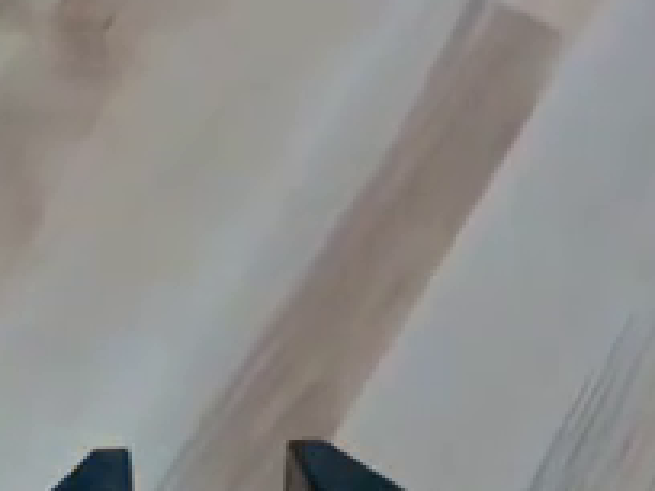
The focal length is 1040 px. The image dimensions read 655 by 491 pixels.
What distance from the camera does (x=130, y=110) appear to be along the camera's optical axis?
28.9 centimetres

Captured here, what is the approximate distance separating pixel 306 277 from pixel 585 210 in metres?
0.073

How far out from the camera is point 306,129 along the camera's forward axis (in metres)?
0.291

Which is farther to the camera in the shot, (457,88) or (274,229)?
(457,88)

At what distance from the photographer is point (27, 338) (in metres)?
0.260

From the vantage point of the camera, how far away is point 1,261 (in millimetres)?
268

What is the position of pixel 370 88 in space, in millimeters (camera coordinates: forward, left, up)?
(297, -10, 43)

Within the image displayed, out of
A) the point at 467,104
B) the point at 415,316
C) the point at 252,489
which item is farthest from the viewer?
the point at 467,104

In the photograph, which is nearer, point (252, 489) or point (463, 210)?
point (252, 489)

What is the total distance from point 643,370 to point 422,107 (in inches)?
3.47

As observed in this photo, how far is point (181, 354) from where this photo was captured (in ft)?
0.859

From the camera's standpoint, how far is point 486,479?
0.256 metres

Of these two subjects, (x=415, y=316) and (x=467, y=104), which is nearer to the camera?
(x=415, y=316)

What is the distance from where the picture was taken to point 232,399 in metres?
0.258

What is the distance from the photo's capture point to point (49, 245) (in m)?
0.271

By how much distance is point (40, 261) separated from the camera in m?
0.269

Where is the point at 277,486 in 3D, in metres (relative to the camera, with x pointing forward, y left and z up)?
(0.250, 0.012, -0.058)

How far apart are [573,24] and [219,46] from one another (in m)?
0.097

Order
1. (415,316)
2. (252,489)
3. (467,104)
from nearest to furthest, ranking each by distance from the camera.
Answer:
(252,489) → (415,316) → (467,104)

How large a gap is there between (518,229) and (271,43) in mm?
85

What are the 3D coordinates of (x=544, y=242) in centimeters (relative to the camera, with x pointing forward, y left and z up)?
(28.2, -5.3, 0.0)

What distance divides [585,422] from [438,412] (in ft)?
0.112

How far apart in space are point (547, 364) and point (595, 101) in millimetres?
76
